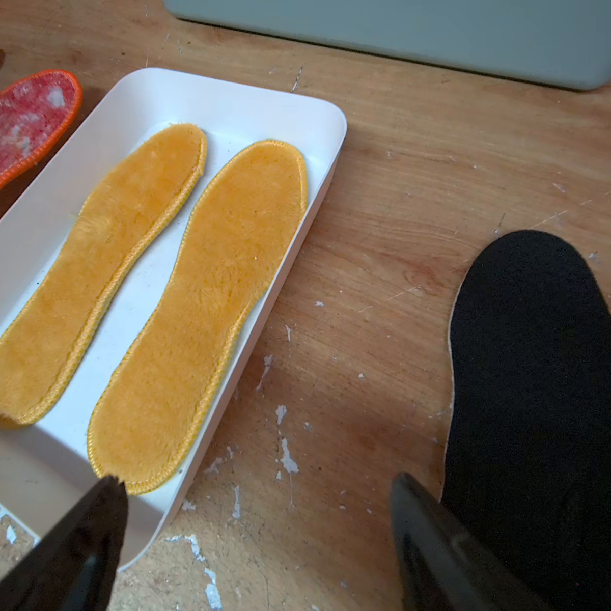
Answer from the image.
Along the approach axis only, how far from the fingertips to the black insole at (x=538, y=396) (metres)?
0.071 m

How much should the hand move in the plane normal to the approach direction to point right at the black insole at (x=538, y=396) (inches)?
5.5 in to the right and 1.2 in down

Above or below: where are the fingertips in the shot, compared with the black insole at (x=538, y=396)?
below

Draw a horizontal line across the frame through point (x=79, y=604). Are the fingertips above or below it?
above

